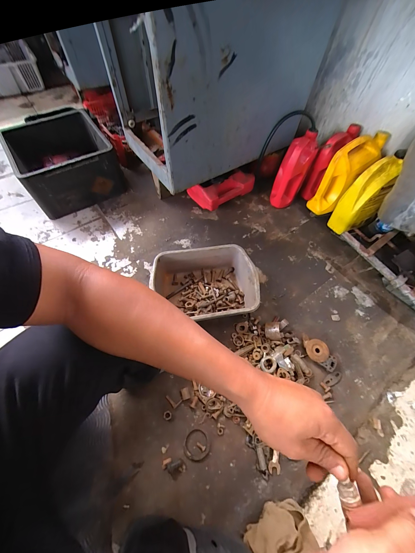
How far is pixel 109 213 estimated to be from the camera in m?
0.95

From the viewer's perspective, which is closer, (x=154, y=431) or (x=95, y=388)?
(x=95, y=388)

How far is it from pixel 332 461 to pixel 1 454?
369 mm

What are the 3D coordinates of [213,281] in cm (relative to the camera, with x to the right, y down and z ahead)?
(2.2, 1.8, 84.0)

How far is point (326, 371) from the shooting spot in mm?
690

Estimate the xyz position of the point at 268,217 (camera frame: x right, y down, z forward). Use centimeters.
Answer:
(27.3, -26.7, 100.1)

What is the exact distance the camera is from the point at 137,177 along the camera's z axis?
106.4cm

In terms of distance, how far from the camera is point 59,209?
0.84 metres

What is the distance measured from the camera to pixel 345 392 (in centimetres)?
66.8

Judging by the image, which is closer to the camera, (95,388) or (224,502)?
(95,388)

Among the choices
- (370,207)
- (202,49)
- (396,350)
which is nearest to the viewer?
(202,49)

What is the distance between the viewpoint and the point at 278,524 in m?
0.48

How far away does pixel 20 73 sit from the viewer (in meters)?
1.16

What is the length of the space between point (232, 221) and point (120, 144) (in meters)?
0.60

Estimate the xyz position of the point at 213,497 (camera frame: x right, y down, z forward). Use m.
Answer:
(0.015, 0.542, 0.545)

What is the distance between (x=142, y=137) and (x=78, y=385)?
88.7 cm

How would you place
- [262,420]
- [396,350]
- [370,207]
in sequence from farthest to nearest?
[370,207] > [396,350] > [262,420]

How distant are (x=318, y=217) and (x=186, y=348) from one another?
973 mm

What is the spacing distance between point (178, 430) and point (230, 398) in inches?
19.20

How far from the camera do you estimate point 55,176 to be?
79.9cm

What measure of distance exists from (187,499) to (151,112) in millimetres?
1203

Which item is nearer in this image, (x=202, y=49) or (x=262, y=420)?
(x=262, y=420)

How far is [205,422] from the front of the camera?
0.62 m
